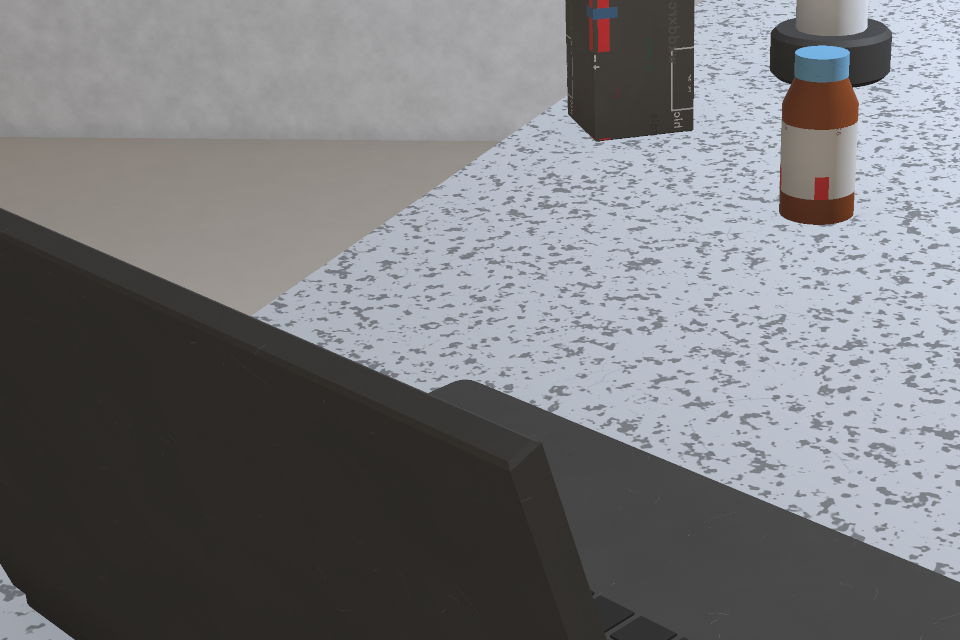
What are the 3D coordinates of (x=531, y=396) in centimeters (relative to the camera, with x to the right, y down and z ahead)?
(2.4, 3.5, 77.2)

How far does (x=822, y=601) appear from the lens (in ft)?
1.924

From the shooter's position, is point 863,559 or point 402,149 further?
point 402,149

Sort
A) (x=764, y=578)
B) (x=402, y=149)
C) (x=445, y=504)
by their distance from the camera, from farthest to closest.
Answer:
(x=402, y=149)
(x=764, y=578)
(x=445, y=504)

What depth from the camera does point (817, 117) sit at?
0.934m

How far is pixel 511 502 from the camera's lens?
0.286 meters

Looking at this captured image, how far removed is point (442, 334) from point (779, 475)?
0.212m

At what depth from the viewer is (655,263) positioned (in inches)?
36.05

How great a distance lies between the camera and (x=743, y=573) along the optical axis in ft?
1.986

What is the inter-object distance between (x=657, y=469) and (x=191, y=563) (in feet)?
0.909

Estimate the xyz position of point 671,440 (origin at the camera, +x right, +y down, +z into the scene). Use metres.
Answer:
(0.083, 0.052, 0.727)

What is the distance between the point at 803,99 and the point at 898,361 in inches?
8.10

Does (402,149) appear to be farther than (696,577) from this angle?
Yes

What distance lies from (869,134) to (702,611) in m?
0.598

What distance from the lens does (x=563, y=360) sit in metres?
0.806

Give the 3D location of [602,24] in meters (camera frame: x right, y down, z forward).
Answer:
(0.079, -0.191, 1.089)

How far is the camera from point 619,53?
1099 mm

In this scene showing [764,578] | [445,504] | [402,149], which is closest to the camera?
[445,504]

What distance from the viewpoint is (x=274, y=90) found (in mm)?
3553

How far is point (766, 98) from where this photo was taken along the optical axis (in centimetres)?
119.5

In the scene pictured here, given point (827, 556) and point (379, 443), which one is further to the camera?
point (827, 556)

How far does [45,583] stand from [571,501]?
20.1cm

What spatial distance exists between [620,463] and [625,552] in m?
0.069
